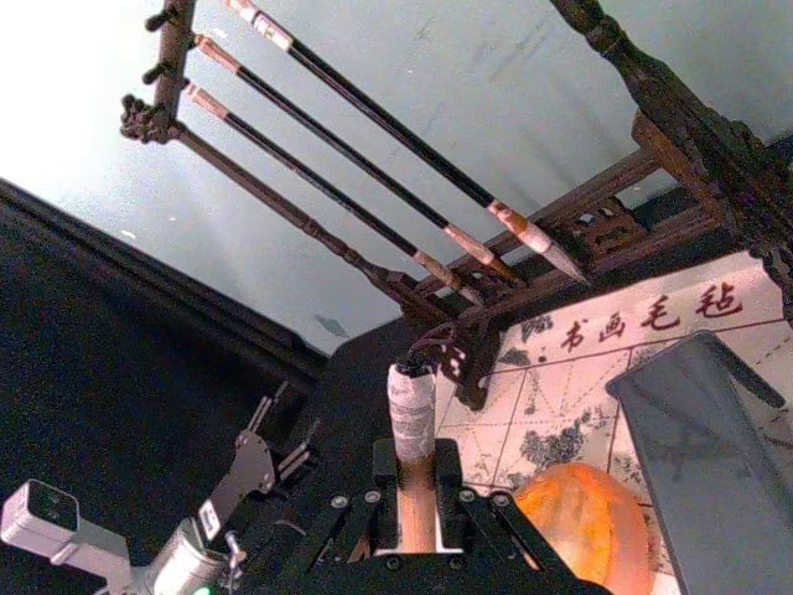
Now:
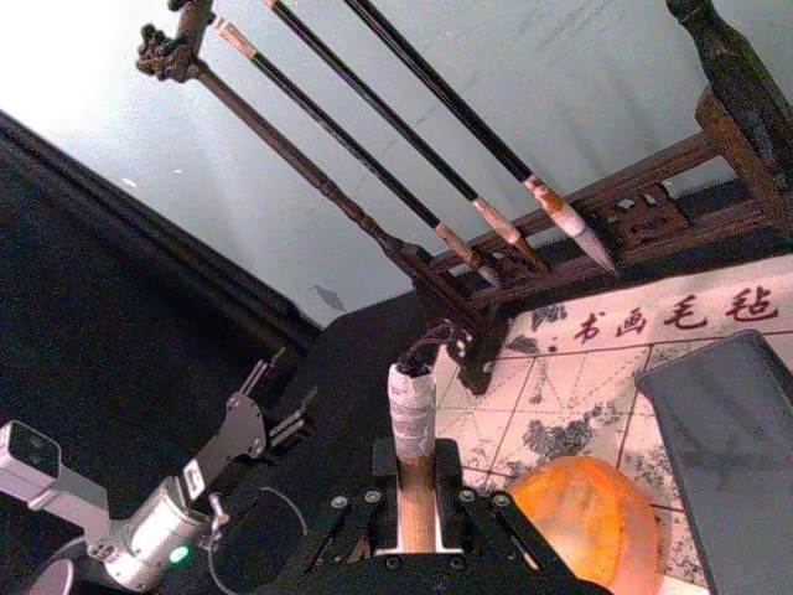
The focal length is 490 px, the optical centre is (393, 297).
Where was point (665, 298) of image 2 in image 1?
[639, 301]
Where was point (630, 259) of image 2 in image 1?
[599, 268]
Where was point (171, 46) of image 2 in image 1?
[150, 113]
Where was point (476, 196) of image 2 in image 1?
[447, 223]
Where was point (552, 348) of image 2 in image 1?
[541, 359]
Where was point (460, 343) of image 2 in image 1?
[454, 362]
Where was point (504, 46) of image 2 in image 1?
[463, 78]
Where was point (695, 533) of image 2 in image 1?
[662, 525]
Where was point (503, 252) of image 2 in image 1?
[482, 272]
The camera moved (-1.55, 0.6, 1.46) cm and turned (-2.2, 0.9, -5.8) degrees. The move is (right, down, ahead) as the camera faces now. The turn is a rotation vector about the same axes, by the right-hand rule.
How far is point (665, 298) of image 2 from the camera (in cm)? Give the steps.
In image 1: (639, 301)
Lens distortion: small
Without the rotation = (639, 301) rotated by (2.2, -0.9, 5.8) degrees = (629, 307)
Parallax in x = 629 - 665 = -36 px
Pixels from centre = 629 - 393 = 236 px
Depth = (focal length × move right - pixels from centre × move ahead) / parallax = (490 × (-1.55) - 236 × 1.46) / (-36) = (-759.5 - 344.56) / (-36) = -1104.06 / (-36) = 30.7 cm
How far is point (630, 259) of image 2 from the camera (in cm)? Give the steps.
In image 1: (599, 268)
Lens distortion: small
Without the rotation = (599, 268) rotated by (2.2, -0.9, 5.8) degrees = (593, 270)
Parallax in x = 593 - 630 = -37 px
Pixels from centre = 593 - 393 = 200 px
Depth = (focal length × move right - pixels from centre × move ahead) / parallax = (490 × (-1.55) - 200 × 1.46) / (-37) = (-759.5 - 292) / (-37) = -1051.5 / (-37) = 28.4 cm
